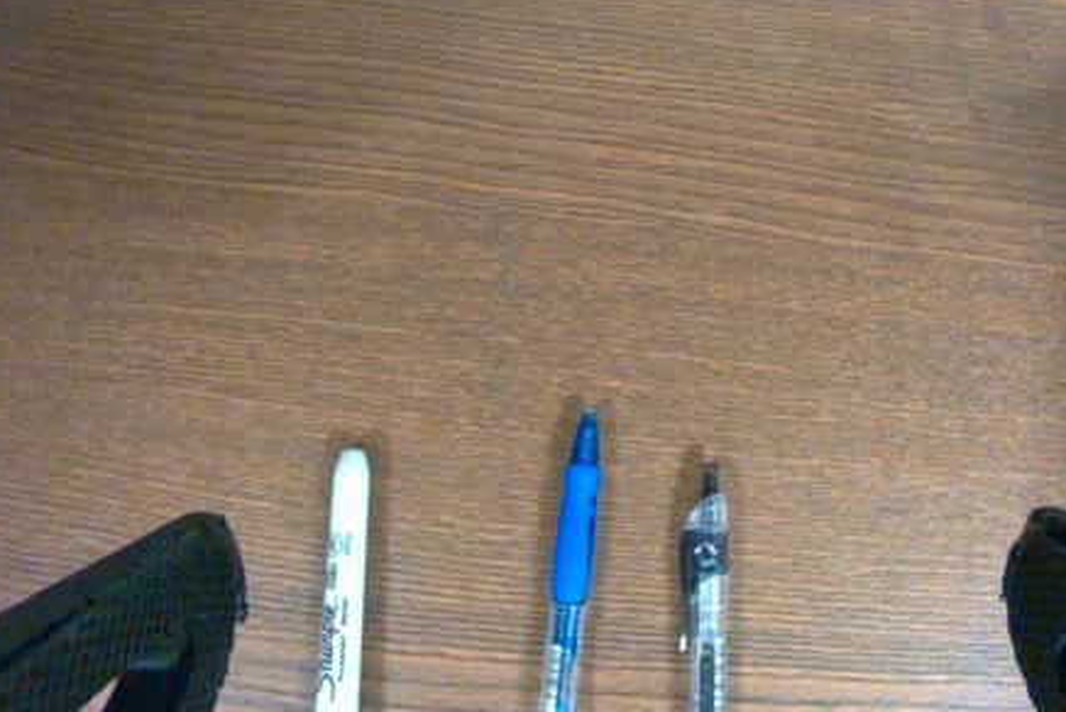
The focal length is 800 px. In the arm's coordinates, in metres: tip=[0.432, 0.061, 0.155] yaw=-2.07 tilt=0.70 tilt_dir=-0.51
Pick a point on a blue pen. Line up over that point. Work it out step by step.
Blue pen: at (583, 475)
Where the gripper would land: (624, 505)
Gap right in the picture ≈ -0.013 m
Gap up in the picture ≈ 0.009 m
Picture right, in the arm's axes = (cos(yaw), sin(yaw)) = (cos(-2.07), sin(-2.07)) = (-0.479, -0.878)
Picture up, in the arm's axes = (-sin(yaw), cos(yaw)) = (0.878, -0.479)
Move = gap right × picture right + gap up × picture up = -0.013 × (-0.479, -0.878) + 0.009 × (0.878, -0.479) = (0.014, 0.007) m
New position = tip + move = (0.432, 0.061) + (0.014, 0.007) = (0.446, 0.068) m
Length of the move = √(0.014² + 0.007²) = 0.016 m
Lined up to begin with (within 0.02 m)? 0.016 < 0.02, so yes
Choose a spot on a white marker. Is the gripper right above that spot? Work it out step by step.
White marker: at (350, 480)
Where the gripper would land: (624, 505)
Gap right in the picture ≈ -0.084 m
Gap up in the picture ≈ 0.006 m
Picture right, in the arm's axes = (cos(yaw), sin(yaw)) = (cos(-2.07), sin(-2.07)) = (-0.479, -0.878)
Picture up, in the arm's axes = (-sin(yaw), cos(yaw)) = (0.878, -0.479)
Move = gap right × picture right + gap up × picture up = -0.084 × (-0.479, -0.878) + 0.006 × (0.878, -0.479) = (0.046, 0.071) m
New position = tip + move = (0.432, 0.061) + (0.046, 0.071) = (0.478, 0.132) m
Length of the move = √(0.046² + 0.071²) = 0.085 m
Lined up (within 0.02 m)? 0.085 ≥ 0.02, so no
